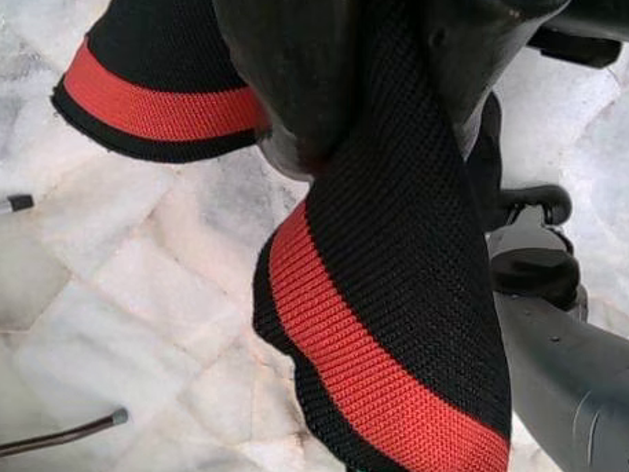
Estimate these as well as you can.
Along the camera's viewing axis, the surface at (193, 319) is 95.1 centimetres out.
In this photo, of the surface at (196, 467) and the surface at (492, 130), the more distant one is the surface at (196, 467).
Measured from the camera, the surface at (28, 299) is 98.5 centimetres away.
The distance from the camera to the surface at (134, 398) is 102.9 centimetres.
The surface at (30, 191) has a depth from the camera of 91.5 centimetres.
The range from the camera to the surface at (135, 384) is 101.7 centimetres.
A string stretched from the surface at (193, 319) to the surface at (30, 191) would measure 34.6 centimetres.
